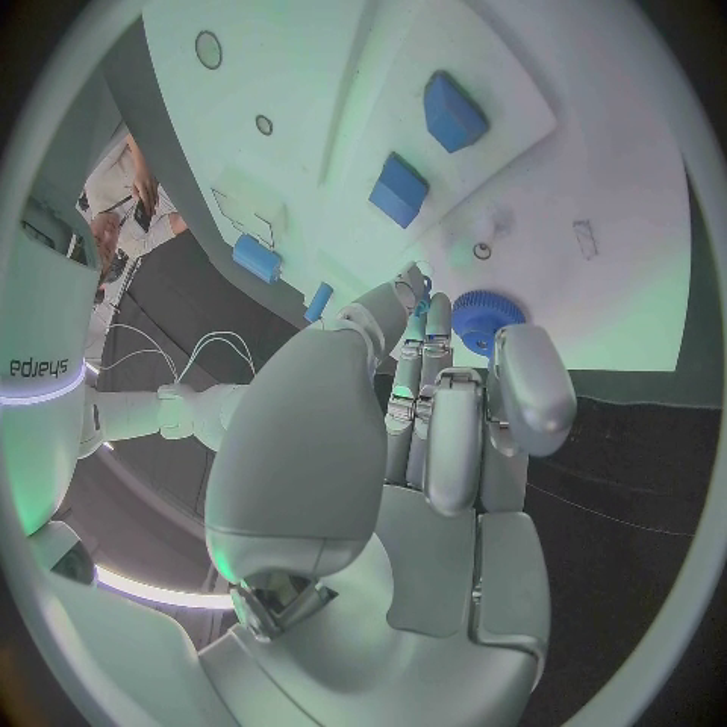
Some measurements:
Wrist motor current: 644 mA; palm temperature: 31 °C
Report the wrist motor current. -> 644 mA
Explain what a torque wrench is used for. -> It tightens a nut or bolt to a set amount of torque.
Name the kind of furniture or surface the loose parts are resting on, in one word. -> Table
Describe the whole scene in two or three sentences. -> A silvery-white robotic hand with jointed fingers reaches over a white work surface, seen through a round wide-angle lens. Several blue parts lie on the surface, including angular blocks, small cylindrical pieces and a toothed wheel. On the left are part of a white robot body with a glowing ring and, behind it, a person's hands.
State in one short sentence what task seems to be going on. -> The robot hand seems to be picking up or handling small blue parts.
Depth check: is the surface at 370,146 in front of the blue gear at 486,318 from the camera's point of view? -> Yep.
